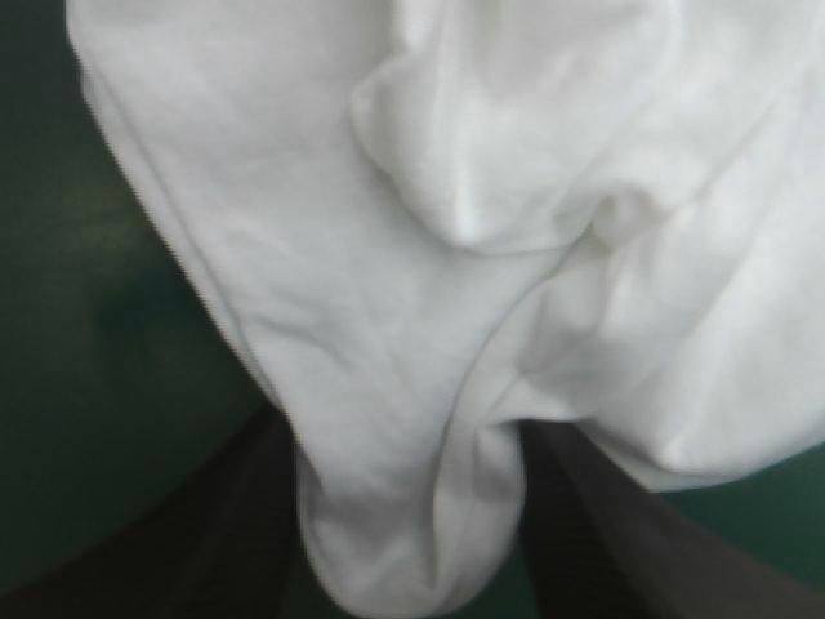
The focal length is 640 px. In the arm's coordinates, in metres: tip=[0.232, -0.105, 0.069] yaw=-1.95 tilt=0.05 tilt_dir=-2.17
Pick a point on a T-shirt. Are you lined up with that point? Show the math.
T-shirt: pixel (426, 258)
Where the gripper would land: (415, 445)
Offset right in the picture ≈ 0.002 m
Offset up in the picture ≈ 0.038 m
Picture right, in the arm's axes = (cos(yaw), sin(yaw)) = (cos(-1.95), sin(-1.95)) = (-0.370, -0.929)
Picture up, in the arm's axes = (-sin(yaw), cos(yaw)) = (0.929, -0.370)
Move = offset right · picture right + offset up · picture up = 0.002 · (-0.370, -0.929) + 0.038 · (0.929, -0.370) = (0.035, -0.016) m
New position = tip + move = (0.232, -0.105) + (0.035, -0.016) = (0.267, -0.121) m
Length of the move = √(0.035² + (-0.016)²) = 0.038 m
Lined up (within 0.02 m)? 0.038 ≥ 0.02, so no
